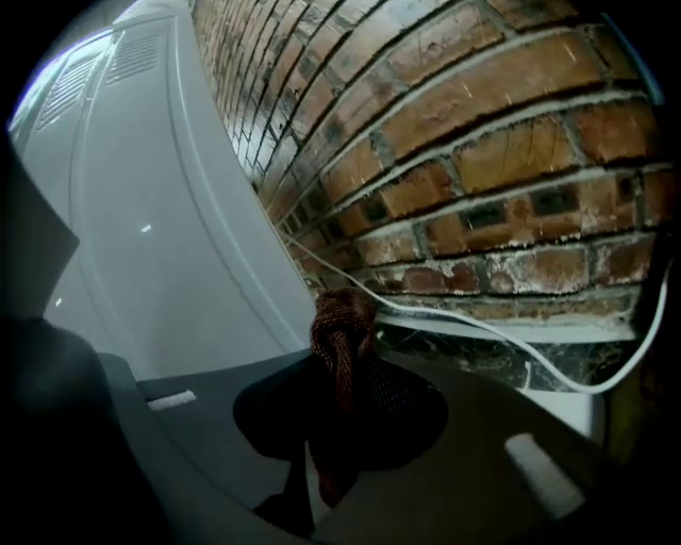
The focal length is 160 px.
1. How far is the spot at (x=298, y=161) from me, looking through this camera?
25.8 cm
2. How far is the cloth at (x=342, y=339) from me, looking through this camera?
8.5 cm
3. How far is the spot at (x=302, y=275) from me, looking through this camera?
51.1 cm
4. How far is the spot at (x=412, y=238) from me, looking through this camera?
19.5 cm
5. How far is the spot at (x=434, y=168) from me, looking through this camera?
13.2 cm
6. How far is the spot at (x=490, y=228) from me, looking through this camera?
12.3 cm
